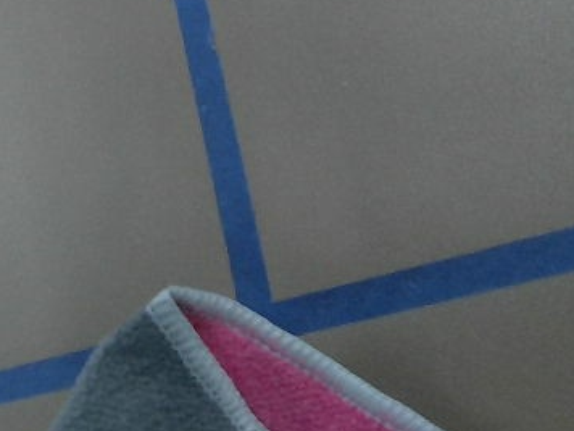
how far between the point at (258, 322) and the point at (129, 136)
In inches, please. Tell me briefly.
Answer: Straight line: 3 inches.
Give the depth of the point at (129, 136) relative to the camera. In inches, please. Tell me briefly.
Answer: Somewhere near 9 inches.
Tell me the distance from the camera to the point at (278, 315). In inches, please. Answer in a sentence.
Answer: The camera is 8 inches from the point at (278, 315).
